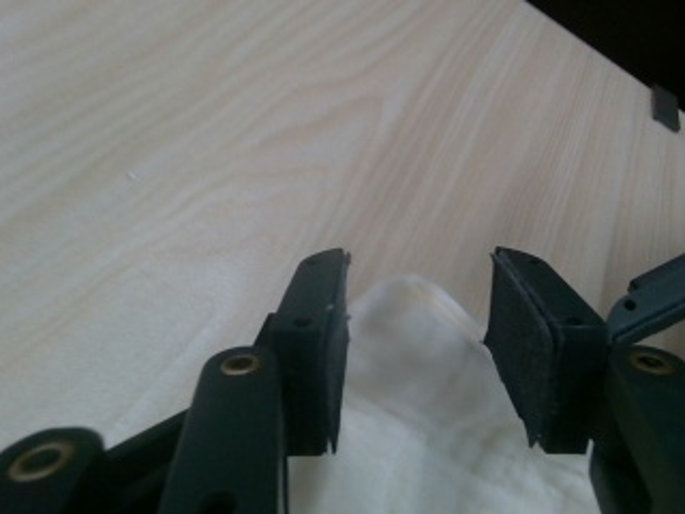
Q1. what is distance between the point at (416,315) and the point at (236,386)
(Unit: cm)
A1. about 10.4 cm

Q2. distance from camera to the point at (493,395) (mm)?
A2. about 152 mm

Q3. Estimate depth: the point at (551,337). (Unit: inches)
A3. about 2.8 in

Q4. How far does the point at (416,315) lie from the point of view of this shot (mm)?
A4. about 160 mm

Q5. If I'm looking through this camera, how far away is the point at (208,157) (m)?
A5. about 0.167 m

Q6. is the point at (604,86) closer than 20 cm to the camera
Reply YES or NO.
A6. NO

